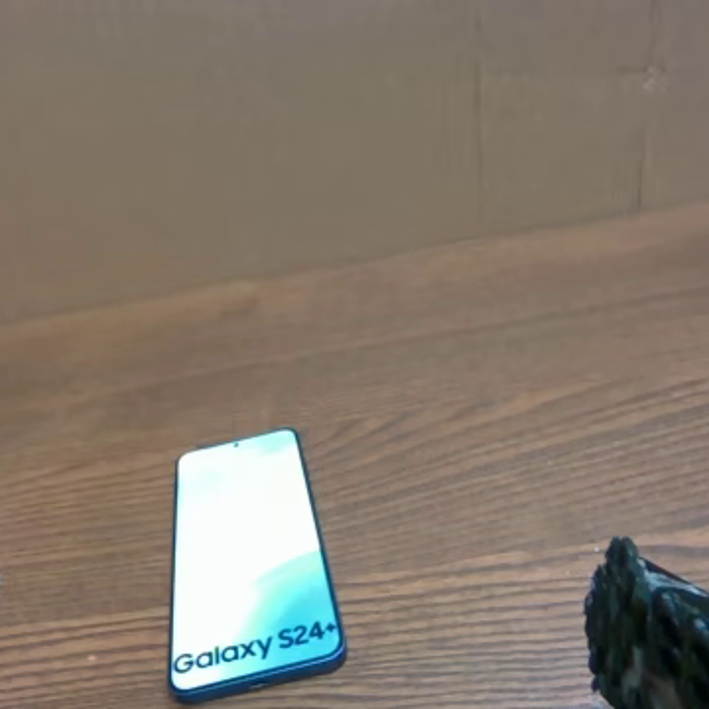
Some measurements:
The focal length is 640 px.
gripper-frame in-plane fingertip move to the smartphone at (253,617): left: 19 mm; down: 156 mm
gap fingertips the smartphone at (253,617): 205 mm
